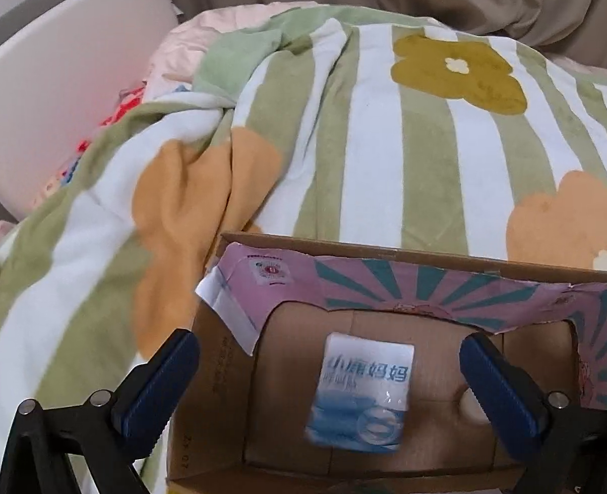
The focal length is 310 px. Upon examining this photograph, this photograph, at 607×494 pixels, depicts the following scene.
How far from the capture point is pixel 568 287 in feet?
0.489

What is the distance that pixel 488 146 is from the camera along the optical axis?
1.081ft

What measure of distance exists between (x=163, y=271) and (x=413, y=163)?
291mm

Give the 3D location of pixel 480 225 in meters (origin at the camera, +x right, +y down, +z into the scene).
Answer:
(0.186, -0.022, 0.290)

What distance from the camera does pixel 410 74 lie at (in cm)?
43.7

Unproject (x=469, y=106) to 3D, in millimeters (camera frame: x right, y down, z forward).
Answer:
(240, -208, 376)

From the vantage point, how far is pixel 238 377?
0.713 ft

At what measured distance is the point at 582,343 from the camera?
18.3cm

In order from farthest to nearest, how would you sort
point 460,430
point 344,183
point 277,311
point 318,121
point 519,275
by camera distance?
1. point 318,121
2. point 344,183
3. point 277,311
4. point 460,430
5. point 519,275

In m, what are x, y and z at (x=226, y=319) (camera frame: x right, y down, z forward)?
(-0.052, 0.048, 0.200)

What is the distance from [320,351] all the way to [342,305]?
43 millimetres

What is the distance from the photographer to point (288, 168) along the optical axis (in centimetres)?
35.9

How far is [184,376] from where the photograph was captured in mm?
98

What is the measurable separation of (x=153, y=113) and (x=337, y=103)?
0.242m

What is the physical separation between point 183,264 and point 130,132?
0.172m

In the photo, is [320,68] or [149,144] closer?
[149,144]

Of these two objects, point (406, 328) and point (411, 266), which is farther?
point (406, 328)

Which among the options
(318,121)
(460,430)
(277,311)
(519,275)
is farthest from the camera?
(318,121)

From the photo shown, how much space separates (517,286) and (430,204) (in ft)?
0.543

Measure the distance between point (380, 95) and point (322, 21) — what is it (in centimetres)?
28.7

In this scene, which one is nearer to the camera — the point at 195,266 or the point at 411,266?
the point at 411,266

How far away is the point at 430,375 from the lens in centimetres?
22.2

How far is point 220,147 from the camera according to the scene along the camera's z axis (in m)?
0.326
